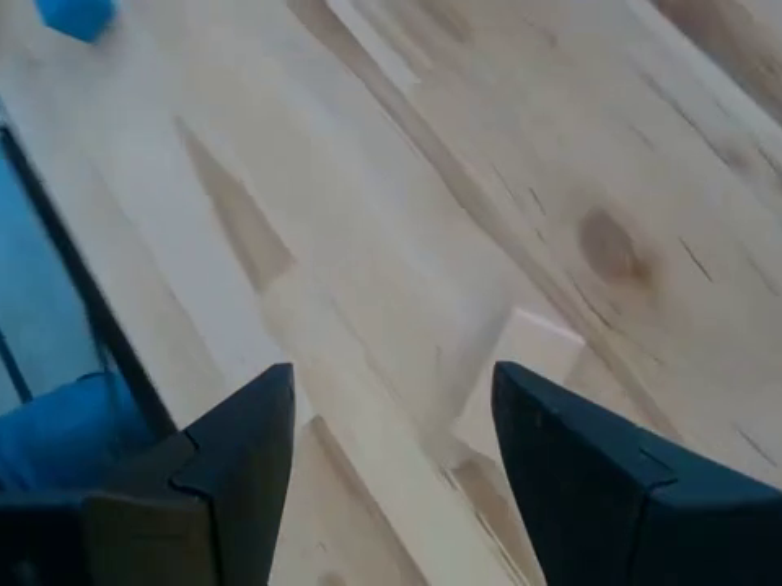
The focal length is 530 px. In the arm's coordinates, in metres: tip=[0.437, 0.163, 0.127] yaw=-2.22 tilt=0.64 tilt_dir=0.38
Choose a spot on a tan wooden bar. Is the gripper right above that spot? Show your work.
Tan wooden bar: pixel (538, 344)
Going straight down, the gripper lands at: (534, 330)
Offset right in the image ≈ 0.002 m
Offset up in the image ≈ -0.005 m
Image right, in the arm's axes = (cos(yaw), sin(yaw)) = (cos(-2.22), sin(-2.22)) = (-0.605, -0.797)
Image up, in the arm's axes = (-sin(yaw), cos(yaw)) = (0.797, -0.605)
Move = offset right · image right + offset up · image up = 0.002 · (-0.605, -0.797) + (-0.005) · (0.797, -0.605) = (-0.005, 0.001) m
Goal = tip + move = (0.437, 0.163) + (-0.005, 0.001) = (0.432, 0.164) m
Length of the move = √((-0.005)² + 0.001²) = 0.005 m
Lined up (within 0.02 m)? 0.005 < 0.02, so yes
